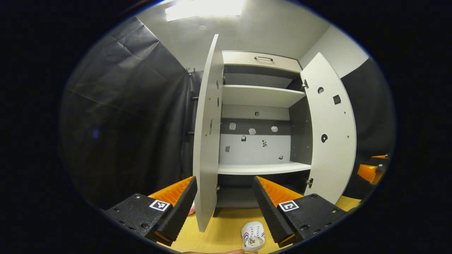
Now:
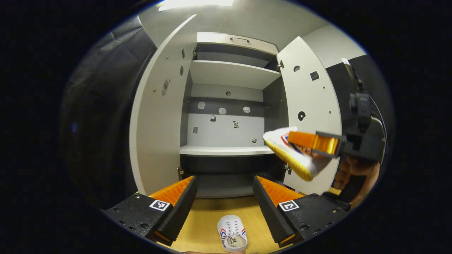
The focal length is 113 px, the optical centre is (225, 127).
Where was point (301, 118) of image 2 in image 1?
[323, 140]
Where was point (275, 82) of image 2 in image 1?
[300, 101]
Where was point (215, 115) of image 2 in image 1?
[245, 135]
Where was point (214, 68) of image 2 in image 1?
[243, 91]
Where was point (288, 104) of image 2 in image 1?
[313, 126]
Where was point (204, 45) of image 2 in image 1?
[231, 67]
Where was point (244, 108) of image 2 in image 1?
[272, 128]
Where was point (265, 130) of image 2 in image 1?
[291, 147]
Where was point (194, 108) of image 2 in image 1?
[225, 129]
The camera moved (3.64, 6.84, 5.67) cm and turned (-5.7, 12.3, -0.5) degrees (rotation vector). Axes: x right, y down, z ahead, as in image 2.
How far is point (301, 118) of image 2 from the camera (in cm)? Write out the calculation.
In image 1: (323, 140)
Lens distortion: too large to triangulate
Depth by eye: about 36.8 cm
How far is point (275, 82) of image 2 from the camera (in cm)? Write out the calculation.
In image 1: (300, 101)
Lens distortion: too large to triangulate
Depth by eye: about 56.2 cm
